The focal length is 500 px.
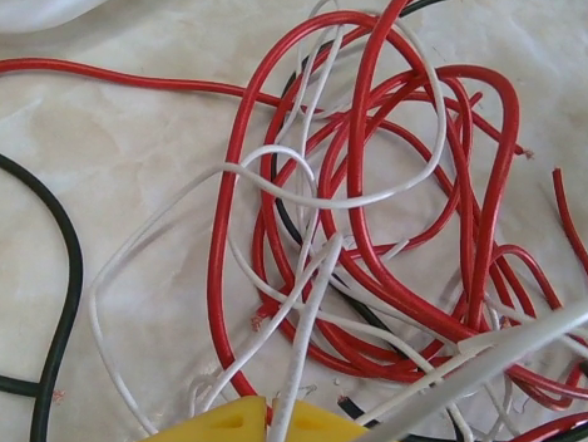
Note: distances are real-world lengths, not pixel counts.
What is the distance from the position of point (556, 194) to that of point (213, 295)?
166mm

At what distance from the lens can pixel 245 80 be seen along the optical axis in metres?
0.179

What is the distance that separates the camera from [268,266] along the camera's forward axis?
14.6cm

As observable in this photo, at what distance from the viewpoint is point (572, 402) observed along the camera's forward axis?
164mm

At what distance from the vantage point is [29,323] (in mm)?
113

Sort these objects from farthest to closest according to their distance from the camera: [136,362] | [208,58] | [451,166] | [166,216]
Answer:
[451,166], [208,58], [166,216], [136,362]

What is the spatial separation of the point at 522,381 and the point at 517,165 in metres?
0.105

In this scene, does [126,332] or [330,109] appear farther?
[330,109]

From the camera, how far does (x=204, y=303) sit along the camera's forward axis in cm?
13.3

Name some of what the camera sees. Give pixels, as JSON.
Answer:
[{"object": "white cable", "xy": [305, 315]}, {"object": "thicker black cable", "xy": [75, 253]}]

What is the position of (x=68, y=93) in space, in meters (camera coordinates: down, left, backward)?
(-0.039, 0.069, -0.148)

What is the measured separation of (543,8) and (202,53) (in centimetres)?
22.8

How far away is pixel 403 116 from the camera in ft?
0.671

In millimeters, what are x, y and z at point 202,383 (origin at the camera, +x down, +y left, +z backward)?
(41, 23, -123)

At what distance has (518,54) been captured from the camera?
265 mm

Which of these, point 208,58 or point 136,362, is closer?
point 136,362

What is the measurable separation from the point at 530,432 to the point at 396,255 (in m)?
0.065

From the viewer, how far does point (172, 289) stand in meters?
0.132
